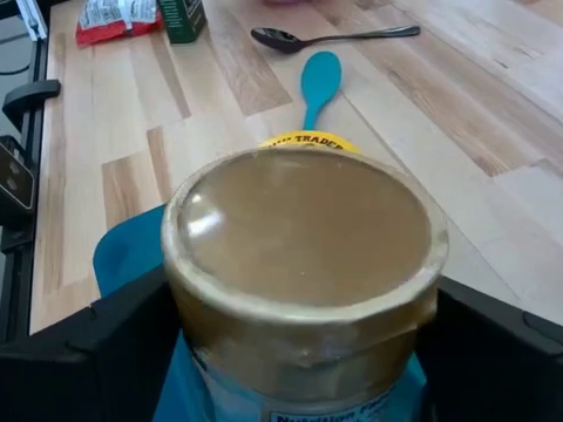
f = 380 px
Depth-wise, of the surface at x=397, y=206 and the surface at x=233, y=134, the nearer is the surface at x=397, y=206.
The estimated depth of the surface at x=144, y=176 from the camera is 0.303 m.
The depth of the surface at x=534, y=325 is 0.070 m.
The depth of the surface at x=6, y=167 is 0.267 m.
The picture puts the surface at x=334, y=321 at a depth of 0.064 m.
